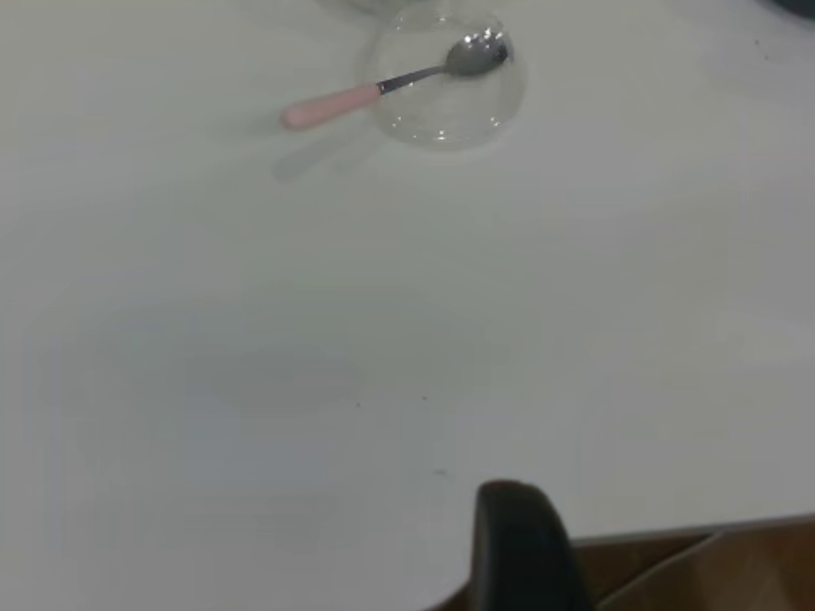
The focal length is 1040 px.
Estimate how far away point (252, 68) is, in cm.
56.4
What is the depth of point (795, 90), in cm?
55.2
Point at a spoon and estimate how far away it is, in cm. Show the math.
Pixel: (481, 51)
Edge pixels: (290, 128), (506, 42)
Apparent span = √((506 - 290)² + (128 - 42)²) = 232 px
Actual span ≈ 12.7 cm
Distance from the camera = focal length × actual span / apparent span = 1040 × 12.7 / 232 = 56.9 cm
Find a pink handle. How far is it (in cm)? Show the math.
Pixel: (306, 114)
Edge pixels: (282, 122), (379, 90)
Apparent span = √((379 - 282)² + (122 - 90)²) = 102 px
Actual span ≈ 5.4 cm
Distance from the camera = focal length × actual span / apparent span = 1040 × 5.4 / 102 = 55.1 cm
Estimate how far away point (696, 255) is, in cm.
51.5
